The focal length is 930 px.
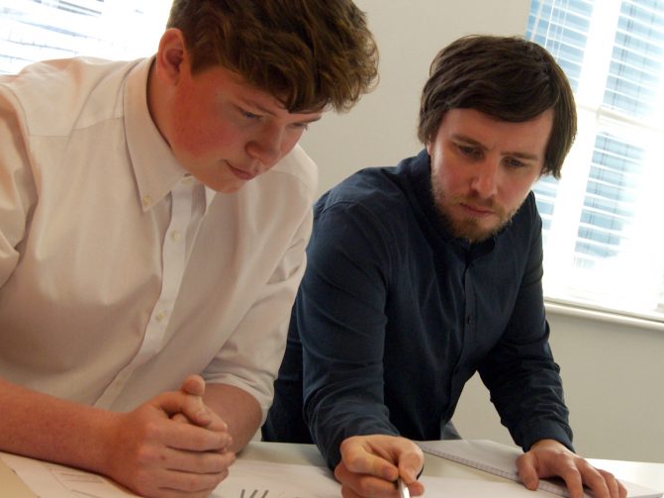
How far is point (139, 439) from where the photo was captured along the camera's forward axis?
3.17ft

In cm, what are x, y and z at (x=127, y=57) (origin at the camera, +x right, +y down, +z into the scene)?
(-56, -52, 254)

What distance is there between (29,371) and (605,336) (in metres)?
2.74

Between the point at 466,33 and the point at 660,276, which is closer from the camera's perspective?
the point at 466,33

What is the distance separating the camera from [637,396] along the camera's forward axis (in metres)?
3.71

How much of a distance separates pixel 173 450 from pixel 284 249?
1.52 ft

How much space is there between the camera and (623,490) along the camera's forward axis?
1.38 m

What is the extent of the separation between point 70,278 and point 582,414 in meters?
2.79

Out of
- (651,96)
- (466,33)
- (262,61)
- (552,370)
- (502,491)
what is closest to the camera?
(262,61)

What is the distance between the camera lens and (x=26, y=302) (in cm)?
116

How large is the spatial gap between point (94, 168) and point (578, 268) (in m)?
2.77

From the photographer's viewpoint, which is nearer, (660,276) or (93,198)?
(93,198)

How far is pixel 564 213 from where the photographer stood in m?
3.59

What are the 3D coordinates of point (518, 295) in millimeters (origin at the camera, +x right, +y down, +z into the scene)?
(371, 93, 1847)

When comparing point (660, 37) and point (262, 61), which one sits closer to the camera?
point (262, 61)

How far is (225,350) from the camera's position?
1335 mm

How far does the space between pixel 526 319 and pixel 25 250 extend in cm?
105

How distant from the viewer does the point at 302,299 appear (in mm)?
1555

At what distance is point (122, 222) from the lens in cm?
119

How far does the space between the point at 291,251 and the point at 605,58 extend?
2.59 m

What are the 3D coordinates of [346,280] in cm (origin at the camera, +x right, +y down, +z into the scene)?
(2, 5, 150)

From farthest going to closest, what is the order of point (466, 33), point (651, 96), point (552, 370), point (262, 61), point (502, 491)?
1. point (651, 96)
2. point (466, 33)
3. point (552, 370)
4. point (502, 491)
5. point (262, 61)

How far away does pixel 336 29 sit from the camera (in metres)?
1.06
